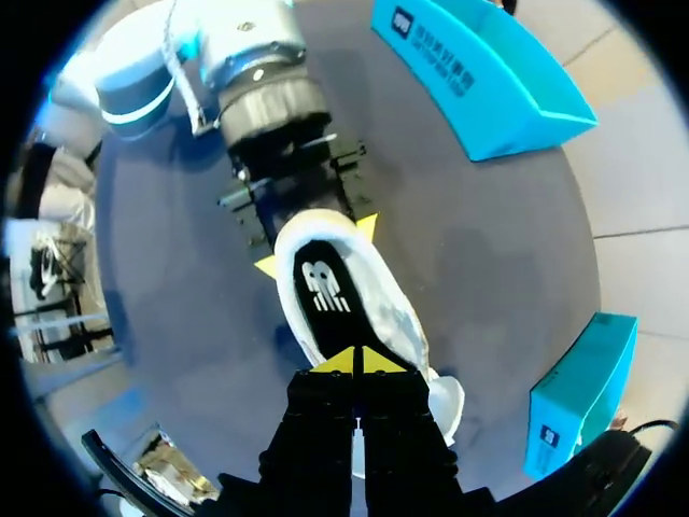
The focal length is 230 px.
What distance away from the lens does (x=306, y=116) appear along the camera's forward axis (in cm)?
9.7

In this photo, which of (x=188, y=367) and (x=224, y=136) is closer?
(x=224, y=136)

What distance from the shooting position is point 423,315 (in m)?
0.256

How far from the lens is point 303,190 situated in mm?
242

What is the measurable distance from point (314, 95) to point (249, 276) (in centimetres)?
19.8

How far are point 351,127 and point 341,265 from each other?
0.181 meters

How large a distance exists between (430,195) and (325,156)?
148 millimetres

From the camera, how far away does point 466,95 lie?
0.671ft

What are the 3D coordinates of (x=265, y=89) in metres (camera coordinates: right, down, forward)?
(-0.049, -0.091, 0.085)

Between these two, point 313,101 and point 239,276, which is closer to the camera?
point 313,101

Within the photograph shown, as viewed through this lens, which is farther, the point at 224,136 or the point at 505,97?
the point at 505,97

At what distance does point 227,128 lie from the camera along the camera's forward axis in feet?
0.297

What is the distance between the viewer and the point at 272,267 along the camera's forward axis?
7.52 inches

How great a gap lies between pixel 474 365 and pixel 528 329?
116 millimetres

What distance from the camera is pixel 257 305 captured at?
0.765 ft

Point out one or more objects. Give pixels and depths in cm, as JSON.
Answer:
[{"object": "black insole", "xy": [324, 289], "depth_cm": 20.3}]

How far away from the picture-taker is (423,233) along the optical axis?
0.258 m

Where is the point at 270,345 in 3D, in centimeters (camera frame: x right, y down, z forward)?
(-10.2, 9.2, 23.4)
